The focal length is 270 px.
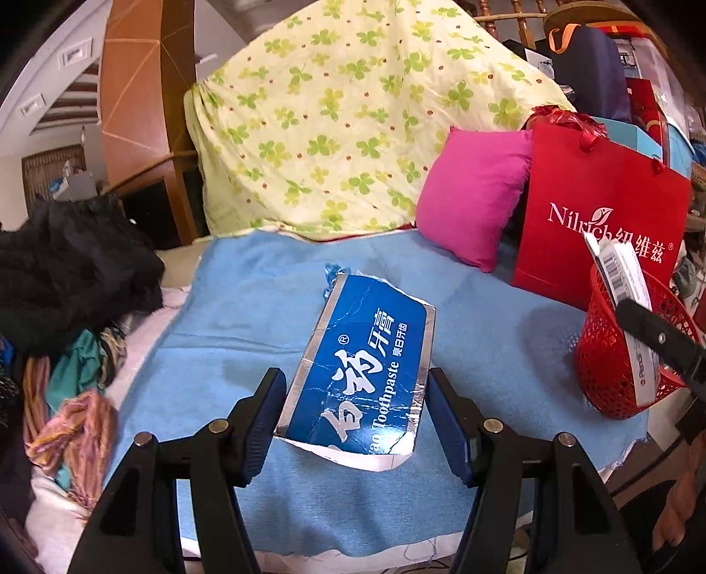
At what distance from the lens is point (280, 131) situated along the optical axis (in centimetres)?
91.4

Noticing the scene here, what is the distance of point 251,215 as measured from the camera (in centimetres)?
106.4

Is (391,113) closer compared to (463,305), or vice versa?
(463,305)

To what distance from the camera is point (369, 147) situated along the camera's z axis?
3.156 feet

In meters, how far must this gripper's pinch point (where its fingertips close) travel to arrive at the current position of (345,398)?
0.029

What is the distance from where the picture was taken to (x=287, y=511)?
8.37 inches

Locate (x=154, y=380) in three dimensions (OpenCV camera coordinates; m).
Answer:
(-0.367, 0.143, 0.390)

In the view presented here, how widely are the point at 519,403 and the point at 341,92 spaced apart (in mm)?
1167

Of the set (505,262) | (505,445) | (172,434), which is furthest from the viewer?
(505,262)

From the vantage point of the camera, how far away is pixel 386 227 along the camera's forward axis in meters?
0.950

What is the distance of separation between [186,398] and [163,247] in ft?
2.961

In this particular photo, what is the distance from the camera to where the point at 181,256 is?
2.636ft

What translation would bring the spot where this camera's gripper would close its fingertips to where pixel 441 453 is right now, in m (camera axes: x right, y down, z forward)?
(0.097, 0.125, 0.116)

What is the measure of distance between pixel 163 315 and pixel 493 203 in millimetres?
857

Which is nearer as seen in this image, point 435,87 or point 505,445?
point 505,445

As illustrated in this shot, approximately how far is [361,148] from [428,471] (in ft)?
3.549

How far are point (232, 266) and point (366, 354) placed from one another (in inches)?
27.51

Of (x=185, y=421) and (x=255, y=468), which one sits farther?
(x=185, y=421)

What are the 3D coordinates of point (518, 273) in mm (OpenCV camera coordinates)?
(322, -56, 450)

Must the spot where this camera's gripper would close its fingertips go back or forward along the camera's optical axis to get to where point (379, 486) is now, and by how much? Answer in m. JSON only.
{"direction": "forward", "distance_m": 0.093}

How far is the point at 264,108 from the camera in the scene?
0.865 metres

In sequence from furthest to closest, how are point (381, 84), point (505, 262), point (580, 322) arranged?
point (381, 84), point (505, 262), point (580, 322)

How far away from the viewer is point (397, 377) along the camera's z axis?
10.9 cm

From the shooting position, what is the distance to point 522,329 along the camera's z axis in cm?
38.7

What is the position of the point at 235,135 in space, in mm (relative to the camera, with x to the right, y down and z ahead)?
(-481, -695, 893)

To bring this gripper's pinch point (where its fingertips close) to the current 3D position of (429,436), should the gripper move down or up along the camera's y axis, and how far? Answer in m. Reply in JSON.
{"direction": "down", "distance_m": 0.113}

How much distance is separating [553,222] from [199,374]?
64.7 centimetres
